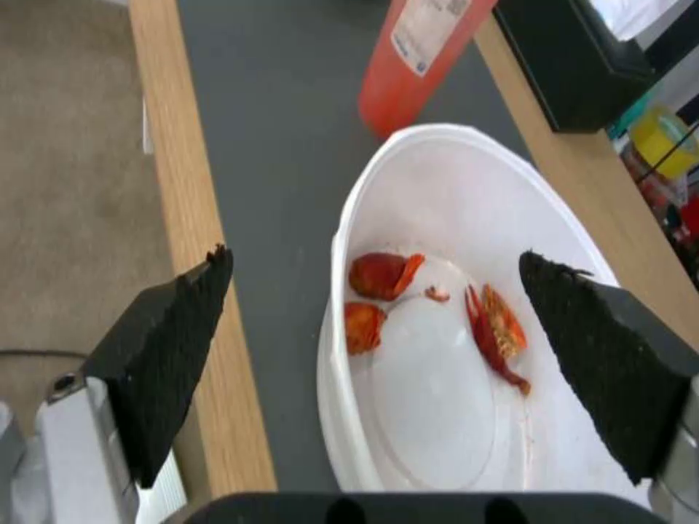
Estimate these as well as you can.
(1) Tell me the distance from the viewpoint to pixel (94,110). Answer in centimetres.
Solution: Roughly 103.8 centimetres.
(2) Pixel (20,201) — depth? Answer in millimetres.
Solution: Roughly 889 millimetres from the viewpoint.
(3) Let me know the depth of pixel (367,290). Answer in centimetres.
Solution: It's about 27.3 centimetres away.
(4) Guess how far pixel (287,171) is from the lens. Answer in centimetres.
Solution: Roughly 29.8 centimetres.
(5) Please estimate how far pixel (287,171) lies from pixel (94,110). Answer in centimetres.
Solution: Best guess: 106.0 centimetres.
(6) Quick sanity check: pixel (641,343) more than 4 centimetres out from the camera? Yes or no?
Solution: Yes.
